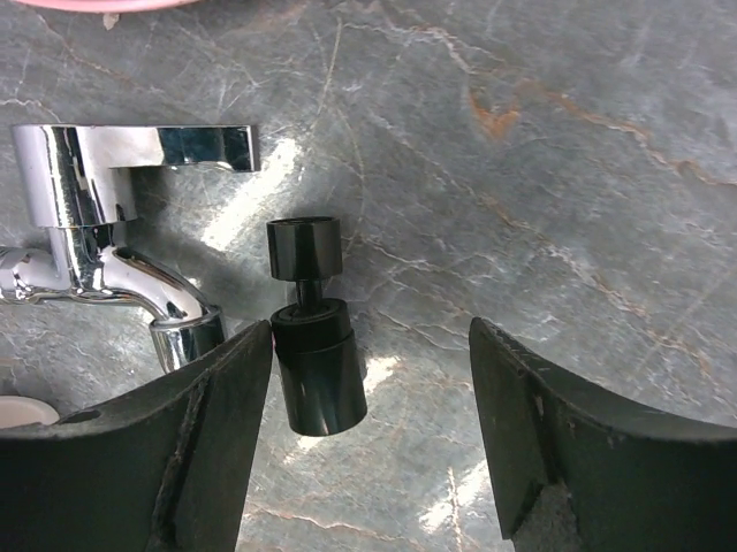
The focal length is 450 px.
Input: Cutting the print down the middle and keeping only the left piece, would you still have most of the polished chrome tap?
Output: yes
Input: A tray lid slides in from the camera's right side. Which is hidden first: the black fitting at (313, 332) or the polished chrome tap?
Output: the black fitting
